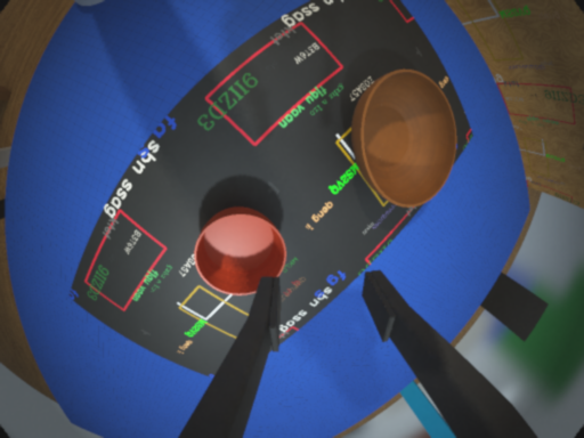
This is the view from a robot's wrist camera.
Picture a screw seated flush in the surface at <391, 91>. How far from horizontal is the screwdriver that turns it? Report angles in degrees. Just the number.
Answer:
44
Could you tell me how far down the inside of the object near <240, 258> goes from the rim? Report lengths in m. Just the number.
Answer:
0.03
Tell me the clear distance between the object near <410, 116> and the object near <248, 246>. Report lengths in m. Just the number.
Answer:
0.08
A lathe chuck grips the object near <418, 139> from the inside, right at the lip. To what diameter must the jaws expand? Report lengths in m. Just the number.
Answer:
0.12
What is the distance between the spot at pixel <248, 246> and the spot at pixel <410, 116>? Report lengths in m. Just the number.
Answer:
0.21
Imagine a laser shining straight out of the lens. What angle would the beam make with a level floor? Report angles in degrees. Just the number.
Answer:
65
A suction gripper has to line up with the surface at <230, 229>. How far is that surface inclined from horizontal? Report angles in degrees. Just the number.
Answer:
0
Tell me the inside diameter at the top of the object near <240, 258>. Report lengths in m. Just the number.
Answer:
0.07
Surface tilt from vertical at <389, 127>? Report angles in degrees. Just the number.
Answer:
90
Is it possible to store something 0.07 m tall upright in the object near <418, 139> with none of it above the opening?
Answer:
no
